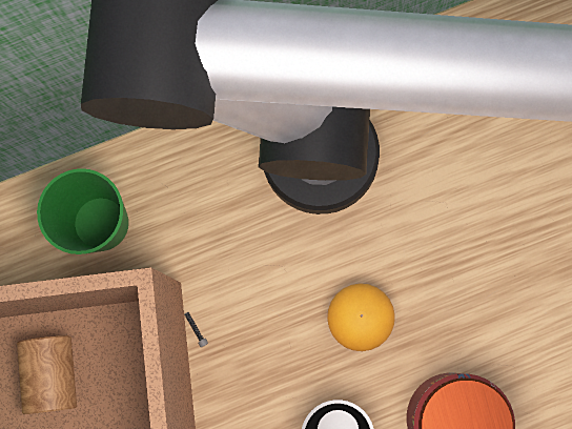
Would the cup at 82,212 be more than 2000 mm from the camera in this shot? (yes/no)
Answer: no
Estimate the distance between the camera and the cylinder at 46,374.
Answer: It's about 1029 mm away.
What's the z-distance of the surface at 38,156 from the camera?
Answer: Somewhere near 1886 mm.
